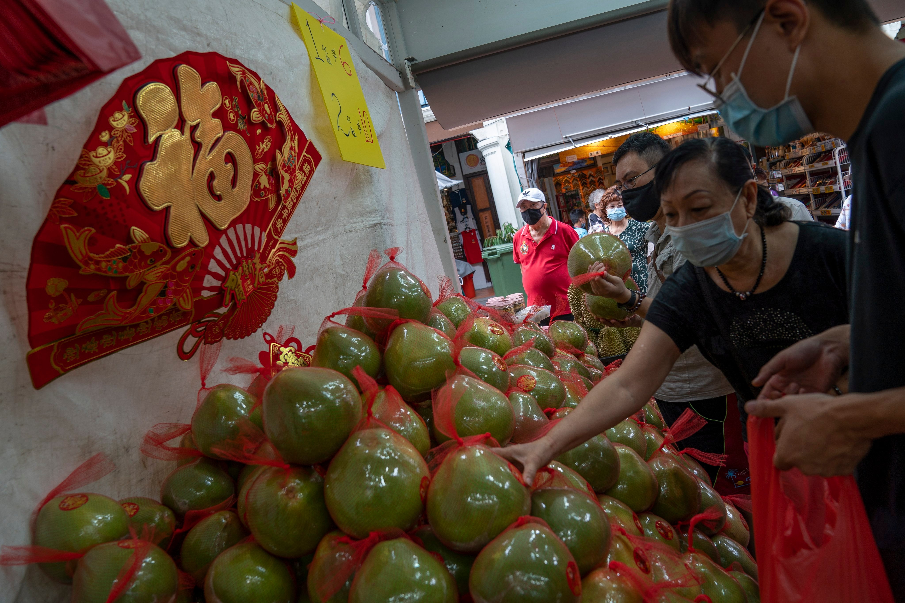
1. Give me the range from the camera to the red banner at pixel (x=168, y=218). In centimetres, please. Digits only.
109.0
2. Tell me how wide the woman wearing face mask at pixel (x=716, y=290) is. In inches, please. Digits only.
14.9
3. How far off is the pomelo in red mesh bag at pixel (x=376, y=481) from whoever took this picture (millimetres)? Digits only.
899
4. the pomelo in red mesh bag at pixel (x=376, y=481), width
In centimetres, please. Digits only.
14.3
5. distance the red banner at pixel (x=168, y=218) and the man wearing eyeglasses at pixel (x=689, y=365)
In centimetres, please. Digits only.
139.3
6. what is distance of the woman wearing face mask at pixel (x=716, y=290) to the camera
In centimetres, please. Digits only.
122.8
